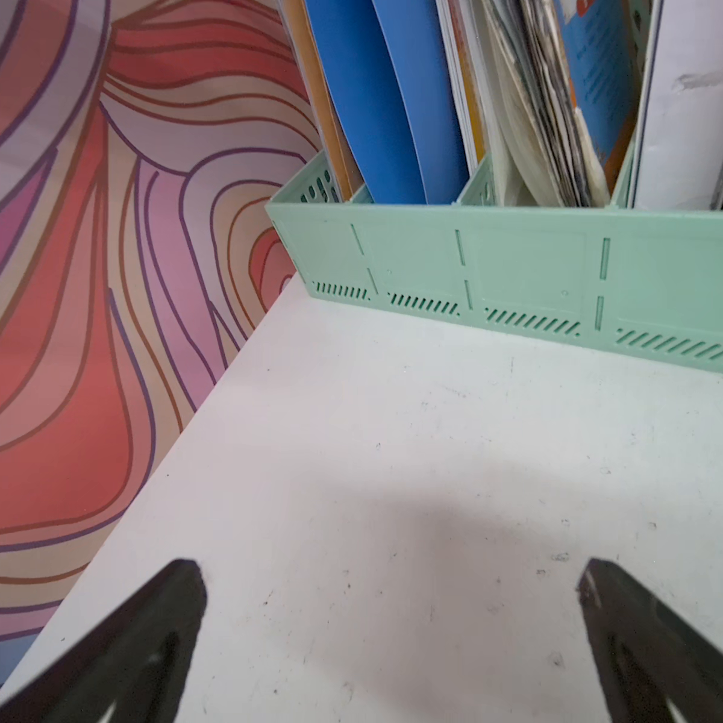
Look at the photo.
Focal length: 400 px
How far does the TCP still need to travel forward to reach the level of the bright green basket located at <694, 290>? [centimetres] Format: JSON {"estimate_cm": 12.5}
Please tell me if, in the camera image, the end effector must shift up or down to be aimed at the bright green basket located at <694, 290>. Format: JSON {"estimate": "up"}
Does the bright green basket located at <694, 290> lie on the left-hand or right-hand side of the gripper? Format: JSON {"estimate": "right"}
